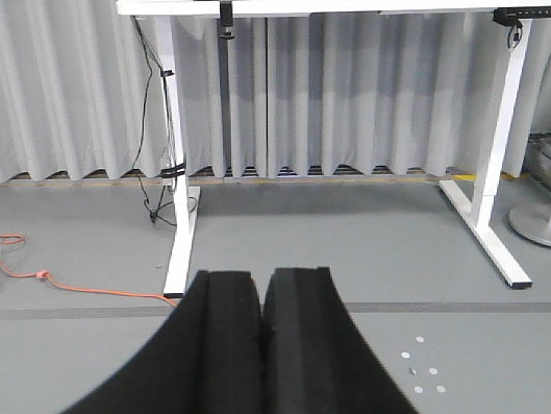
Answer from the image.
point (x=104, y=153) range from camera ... 211 cm
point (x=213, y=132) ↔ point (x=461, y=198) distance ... 102 cm
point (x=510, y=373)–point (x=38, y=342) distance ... 121 cm
